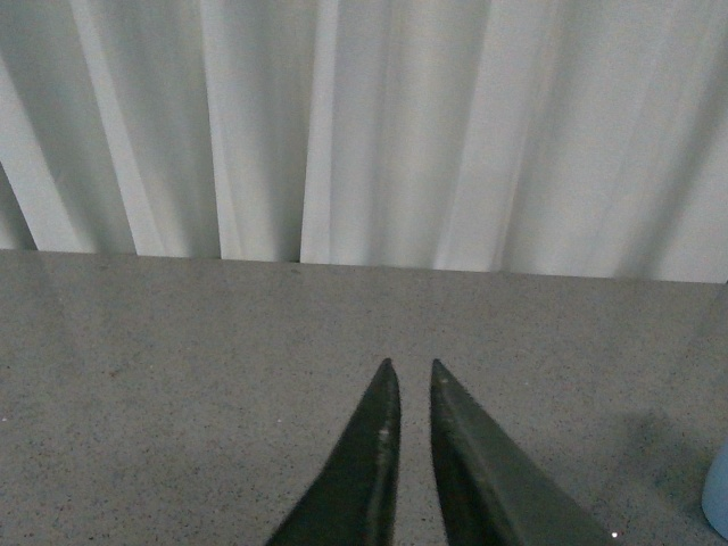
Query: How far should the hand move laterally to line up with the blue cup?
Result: Right by 265mm
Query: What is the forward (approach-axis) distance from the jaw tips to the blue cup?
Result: About 140mm
